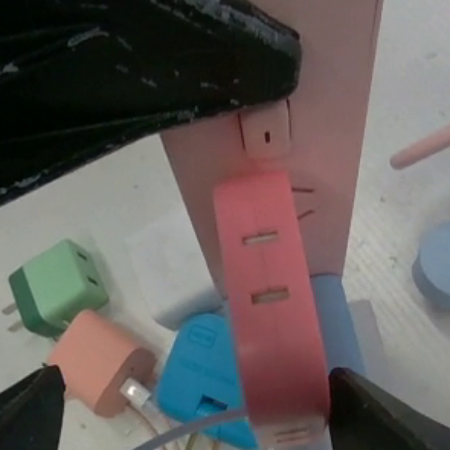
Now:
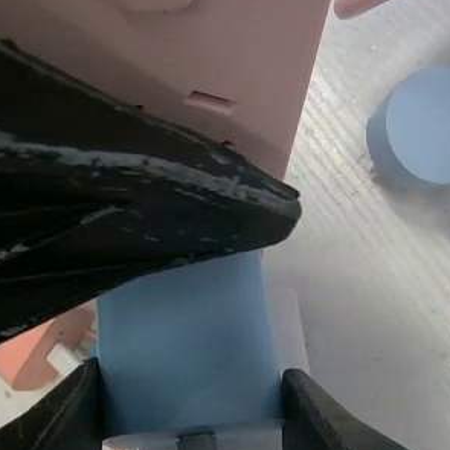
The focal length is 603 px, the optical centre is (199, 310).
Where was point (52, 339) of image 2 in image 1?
[125, 374]
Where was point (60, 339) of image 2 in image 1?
[131, 374]
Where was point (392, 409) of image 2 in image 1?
hidden
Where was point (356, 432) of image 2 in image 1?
on the gripper
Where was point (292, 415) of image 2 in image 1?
on the gripper
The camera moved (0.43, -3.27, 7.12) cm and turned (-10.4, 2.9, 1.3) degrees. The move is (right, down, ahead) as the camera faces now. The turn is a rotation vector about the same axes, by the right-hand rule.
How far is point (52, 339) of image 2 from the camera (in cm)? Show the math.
In image 1: (125, 374)
Lens distortion: small
Corrected for the turn = (125, 374) rotated by (10.4, -2.9, -1.3) degrees = (94, 266)
Shift in y = 266 - 339 = -73 px
Pixels from centre = 266 - 310 = -44 px
Depth = (focal length * move down - pixels from centre * move ahead) / shift = (603 * (-3.27) - (-44) * 7.12) / (-73) = (-1971.81 - (-313.28)) / (-73) = -1658.53 / (-73) = 22.7 cm
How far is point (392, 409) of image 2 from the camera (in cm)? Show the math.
In image 1: hidden, so can't triangulate
Depth ≈ 21.2 cm
